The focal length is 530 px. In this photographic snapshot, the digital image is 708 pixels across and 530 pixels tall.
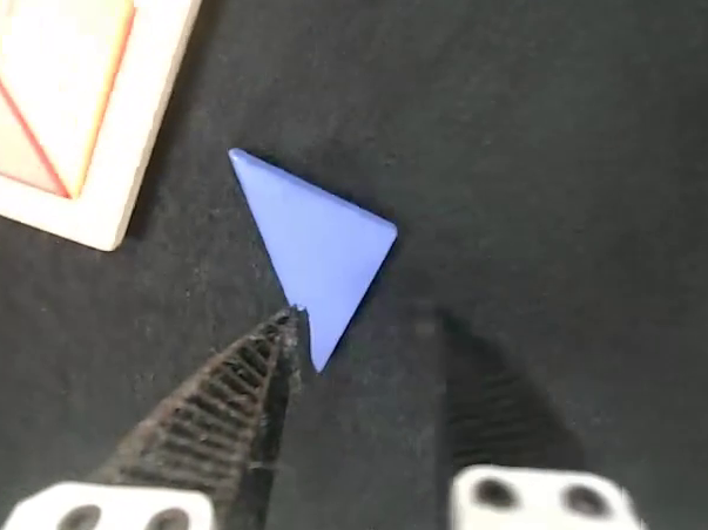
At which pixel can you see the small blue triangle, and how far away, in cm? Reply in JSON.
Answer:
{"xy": [318, 243], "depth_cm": 14.2}

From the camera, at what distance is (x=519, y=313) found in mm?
160

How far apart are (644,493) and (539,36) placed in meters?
0.153

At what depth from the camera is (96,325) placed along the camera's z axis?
15.0cm

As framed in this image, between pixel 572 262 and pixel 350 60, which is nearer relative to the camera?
pixel 350 60

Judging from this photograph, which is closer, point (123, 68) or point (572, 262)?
point (123, 68)

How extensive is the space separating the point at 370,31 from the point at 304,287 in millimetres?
69

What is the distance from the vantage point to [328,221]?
14.1 centimetres

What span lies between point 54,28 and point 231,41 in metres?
0.040

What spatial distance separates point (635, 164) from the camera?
0.149 metres

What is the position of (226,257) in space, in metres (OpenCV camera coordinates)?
(-0.035, -0.002, 0.147)

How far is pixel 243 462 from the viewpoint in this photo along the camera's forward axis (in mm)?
85

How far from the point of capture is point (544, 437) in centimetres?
8.8

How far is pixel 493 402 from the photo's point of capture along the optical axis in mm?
97

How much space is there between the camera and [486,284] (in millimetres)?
156

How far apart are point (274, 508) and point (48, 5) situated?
153 millimetres

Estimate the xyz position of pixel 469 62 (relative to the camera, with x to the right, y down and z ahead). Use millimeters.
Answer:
(30, -52, 137)
